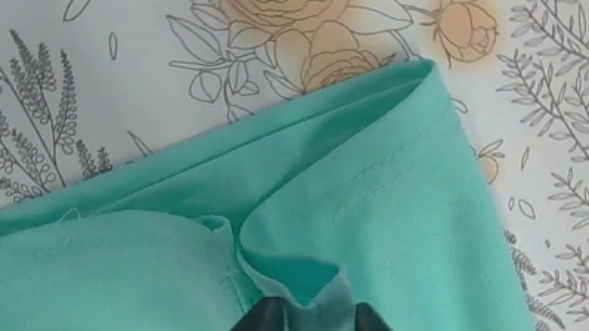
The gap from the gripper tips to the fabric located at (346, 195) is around 2 in.
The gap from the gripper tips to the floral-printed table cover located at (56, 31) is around 4 in.
